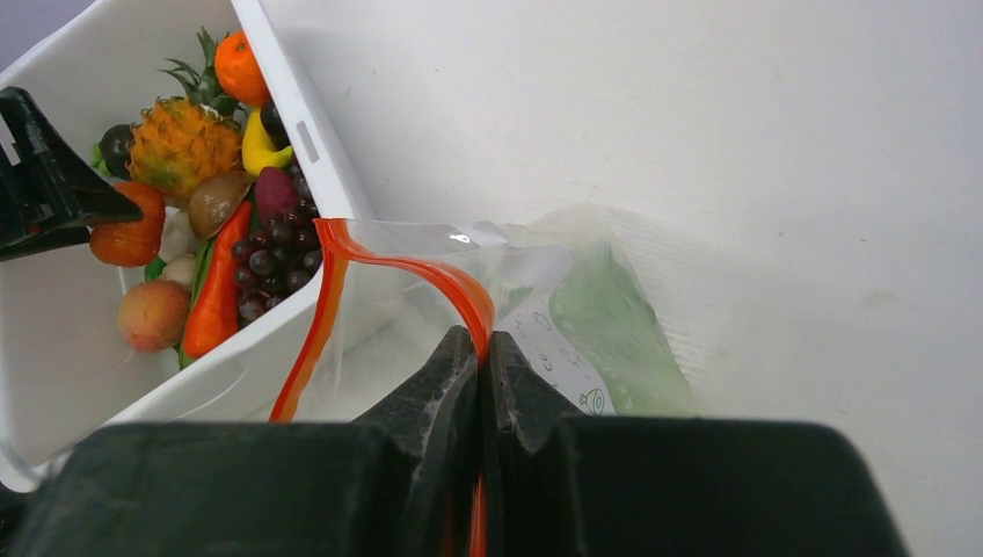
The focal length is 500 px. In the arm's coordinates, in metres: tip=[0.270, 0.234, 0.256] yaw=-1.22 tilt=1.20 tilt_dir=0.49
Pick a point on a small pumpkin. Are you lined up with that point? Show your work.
Small pumpkin: at (124, 243)
Where the gripper would land if lowered straight down: (590, 395)
Gap right in the picture ≈ -0.390 m
Gap up in the picture ≈ 0.129 m
Picture right, in the arm's axes = (cos(yaw), sin(yaw)) = (cos(-1.22), sin(-1.22)) = (0.344, -0.939)
Picture up, in the arm's axes = (-sin(yaw), cos(yaw)) = (0.939, 0.344)
Move = gap right · picture right + gap up · picture up = -0.390 · (0.344, -0.939) + 0.129 · (0.939, 0.344) = (-0.013, 0.411) m
New position = tip + move = (0.270, 0.234) + (-0.013, 0.411) = (0.257, 0.645) m
Length of the move = √((-0.013)² + 0.411²) = 0.411 m
Lined up (within 0.02 m)? 0.411 ≥ 0.02, so no
